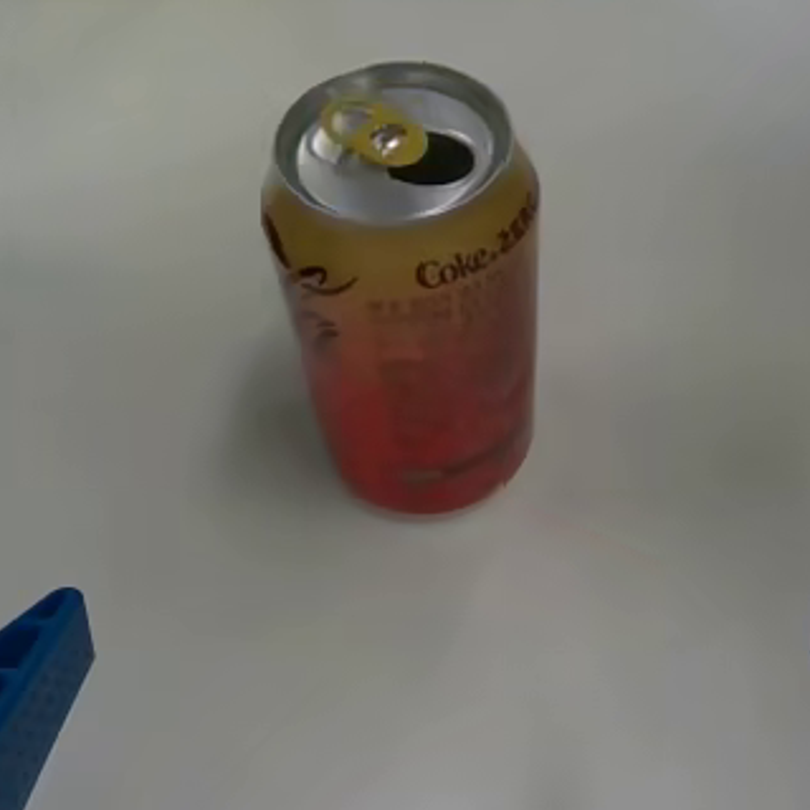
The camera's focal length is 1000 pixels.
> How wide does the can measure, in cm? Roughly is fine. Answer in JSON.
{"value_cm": 6}
